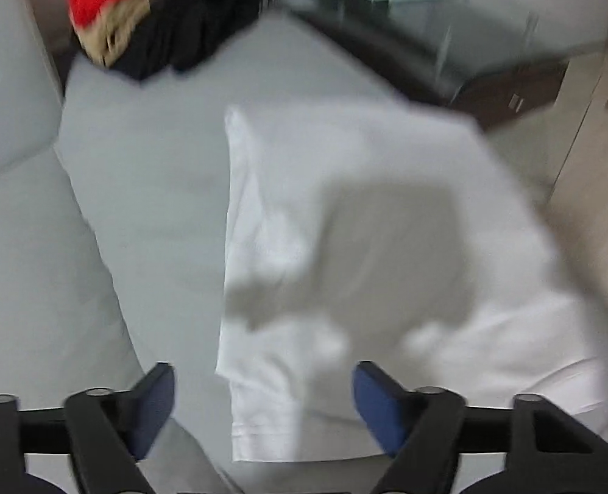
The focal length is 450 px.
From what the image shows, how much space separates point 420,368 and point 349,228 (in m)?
0.098

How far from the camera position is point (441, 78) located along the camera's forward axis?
1.525ft

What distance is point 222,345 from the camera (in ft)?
0.904

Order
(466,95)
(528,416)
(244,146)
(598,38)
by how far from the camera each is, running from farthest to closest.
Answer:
(598,38), (466,95), (244,146), (528,416)

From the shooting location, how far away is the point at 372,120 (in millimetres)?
331

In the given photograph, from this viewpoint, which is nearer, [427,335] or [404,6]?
[427,335]

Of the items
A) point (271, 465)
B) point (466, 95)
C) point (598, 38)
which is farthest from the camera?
point (598, 38)

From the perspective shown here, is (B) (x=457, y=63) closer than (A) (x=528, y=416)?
No

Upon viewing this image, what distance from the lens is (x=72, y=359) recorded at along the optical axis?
291mm

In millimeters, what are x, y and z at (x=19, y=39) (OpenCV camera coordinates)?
(-314, -238, 398)

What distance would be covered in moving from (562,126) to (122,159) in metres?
0.716

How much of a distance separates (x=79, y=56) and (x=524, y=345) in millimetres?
541

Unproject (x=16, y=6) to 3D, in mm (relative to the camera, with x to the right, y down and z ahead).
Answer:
(-317, -277, 382)

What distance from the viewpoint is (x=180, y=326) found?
29.7cm

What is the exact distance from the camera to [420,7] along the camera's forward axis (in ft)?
1.870

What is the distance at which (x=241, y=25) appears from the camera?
40.7cm

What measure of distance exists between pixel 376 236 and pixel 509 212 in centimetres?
9.8

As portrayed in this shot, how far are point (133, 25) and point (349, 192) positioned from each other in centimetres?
27.2

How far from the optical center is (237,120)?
1.122 ft

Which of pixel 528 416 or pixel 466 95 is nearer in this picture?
pixel 528 416

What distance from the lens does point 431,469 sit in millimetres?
68

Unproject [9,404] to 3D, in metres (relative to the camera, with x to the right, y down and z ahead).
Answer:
(-0.063, 0.034, 0.078)

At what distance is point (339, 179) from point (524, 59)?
387 millimetres
